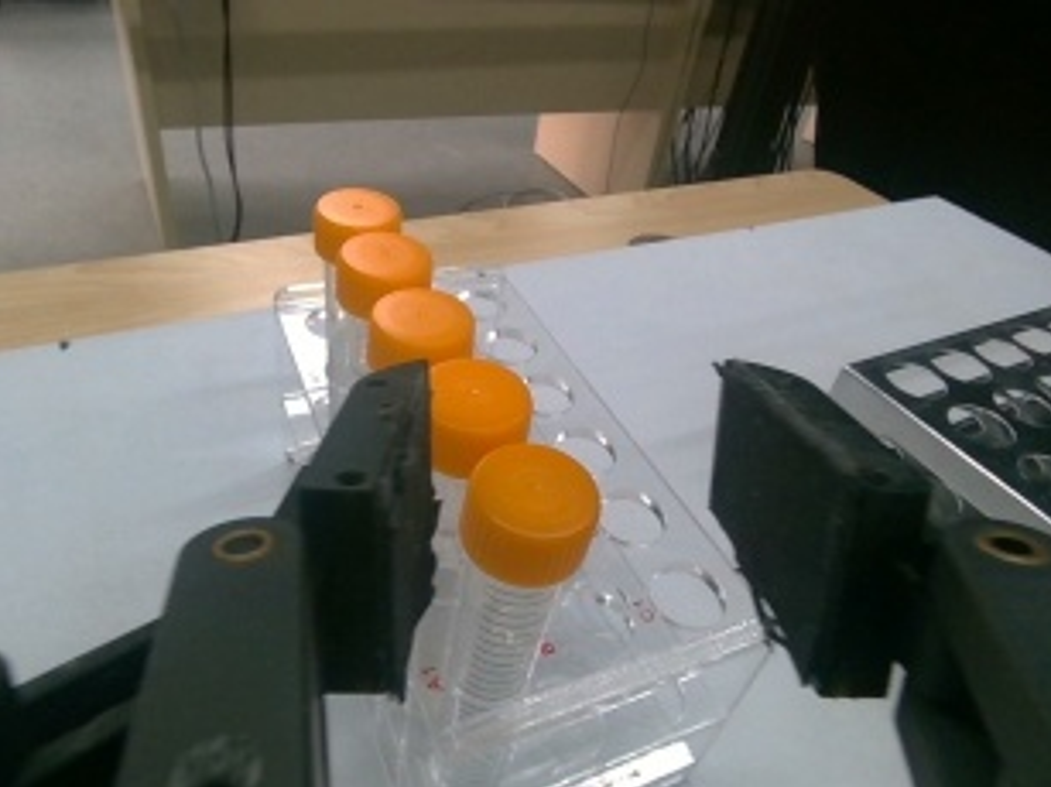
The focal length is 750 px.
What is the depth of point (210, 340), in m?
0.327
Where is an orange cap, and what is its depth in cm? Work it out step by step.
Position in the image: (532, 497)
Endpoints: (512, 584), (546, 448)
Apparent span = sqrt((546 - 512)**2 + (584 - 448)**2) = 140 px
Physical span ~ 1.8 cm
Distance = focal length * physical span / apparent span = 750 * 1.8 / 140 = 9.6 cm
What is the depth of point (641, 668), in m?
0.148
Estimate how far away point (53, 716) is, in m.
0.062
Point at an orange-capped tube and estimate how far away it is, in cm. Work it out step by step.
Position in the image: (422, 319)
Endpoints: (371, 331), (473, 319)
Apparent span = sqrt((473 - 371)**2 + (331 - 319)**2) = 103 px
Physical span ~ 2.0 cm
Distance = focal length * physical span / apparent span = 750 * 2.0 / 103 = 14.6 cm
